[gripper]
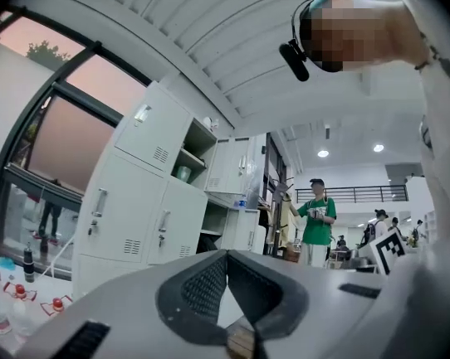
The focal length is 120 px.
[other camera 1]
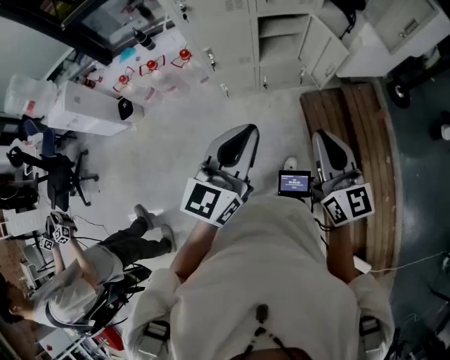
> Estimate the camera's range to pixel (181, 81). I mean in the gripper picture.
1.22 metres
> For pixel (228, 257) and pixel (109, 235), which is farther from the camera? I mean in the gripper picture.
pixel (109, 235)
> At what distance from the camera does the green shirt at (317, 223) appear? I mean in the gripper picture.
1.32 metres
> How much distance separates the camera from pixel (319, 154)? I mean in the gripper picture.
4.96 metres
